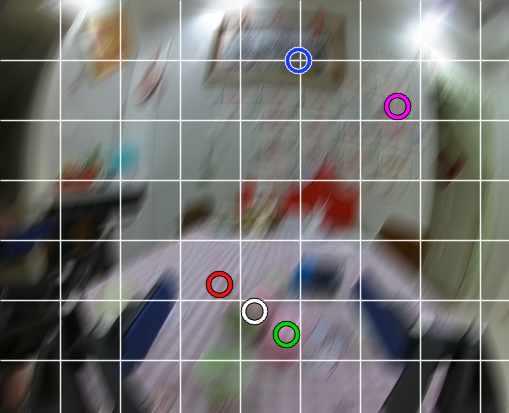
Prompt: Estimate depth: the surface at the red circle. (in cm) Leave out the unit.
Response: 49.8

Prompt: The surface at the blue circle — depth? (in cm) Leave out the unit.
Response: 129.8

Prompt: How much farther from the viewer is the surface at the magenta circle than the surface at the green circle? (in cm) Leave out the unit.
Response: 97.1

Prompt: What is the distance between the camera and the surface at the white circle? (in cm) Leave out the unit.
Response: 30.6

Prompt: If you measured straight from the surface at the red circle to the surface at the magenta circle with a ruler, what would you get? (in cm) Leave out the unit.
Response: 159.3

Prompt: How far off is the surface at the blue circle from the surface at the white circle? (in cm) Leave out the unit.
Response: 157.1

